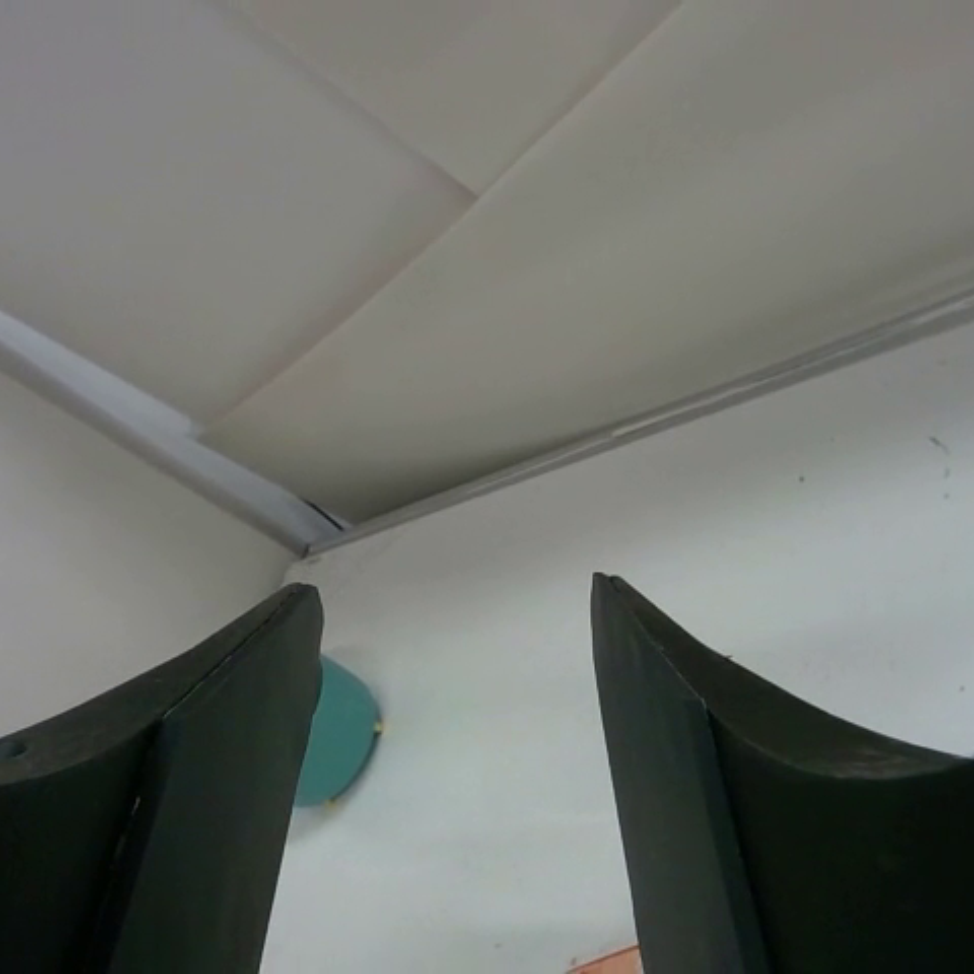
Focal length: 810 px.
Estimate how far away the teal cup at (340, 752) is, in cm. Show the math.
Physical size ≈ 12.2 cm
Opposite edges: (331, 802), (355, 676)
Size in pixels = √((355 − 331)² + (802 − 676)²) = 128 px
Depth = focal length × physical size ÷ size in pixels = 810 × 12.2 ÷ 128 = 77.2 cm
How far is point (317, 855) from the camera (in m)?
0.779
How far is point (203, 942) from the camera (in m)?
0.087
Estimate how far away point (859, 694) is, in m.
0.548
